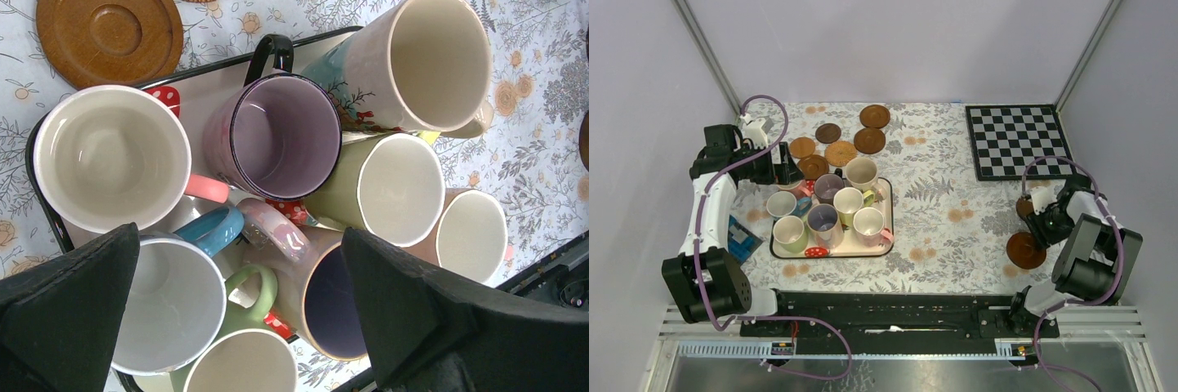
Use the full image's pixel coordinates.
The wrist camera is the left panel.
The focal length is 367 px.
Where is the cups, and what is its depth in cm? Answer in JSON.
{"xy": [110, 155], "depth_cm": 29.0}
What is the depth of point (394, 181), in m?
0.288
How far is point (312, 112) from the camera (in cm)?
28.5
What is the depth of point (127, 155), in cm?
29.3
